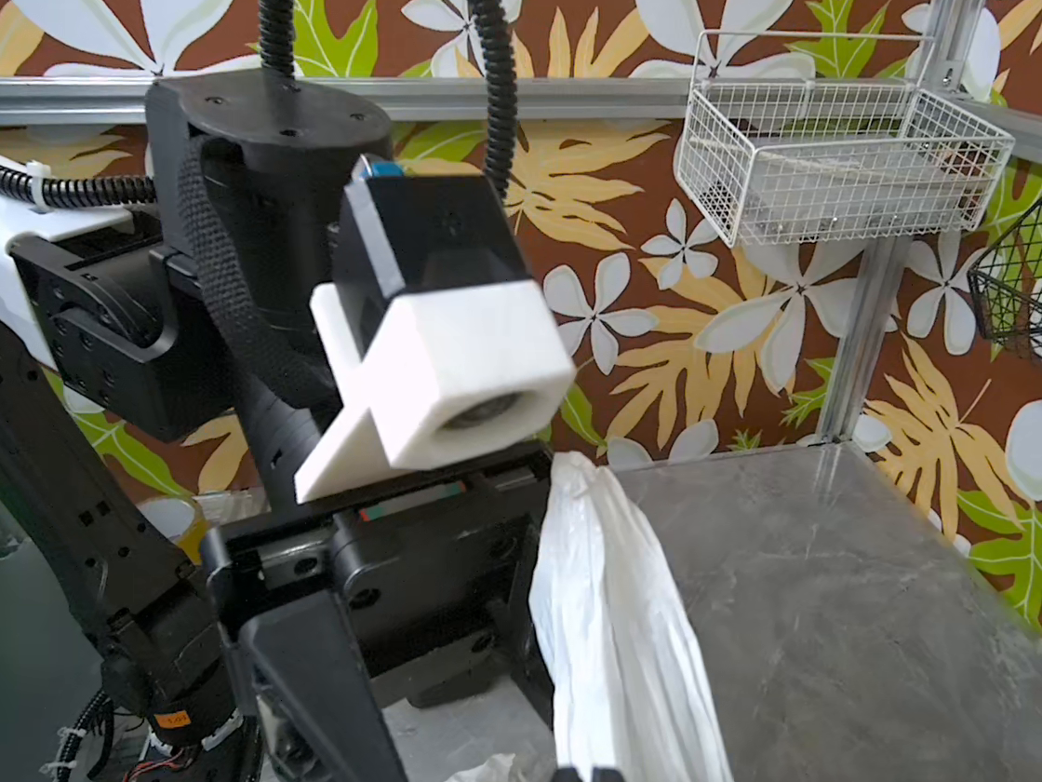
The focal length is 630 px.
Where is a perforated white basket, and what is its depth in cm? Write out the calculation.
Position in the image: (841, 182)
Edges: (685, 127), (985, 207)
Apparent size = √((985 - 685)² + (207 - 127)²) = 310 px
Actual size ≈ 29.6 cm
Depth = focal length · actual size / apparent size = 630 · 29.6 / 310 = 60.2 cm
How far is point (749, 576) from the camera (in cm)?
67.3
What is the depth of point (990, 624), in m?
0.63
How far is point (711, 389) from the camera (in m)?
0.85
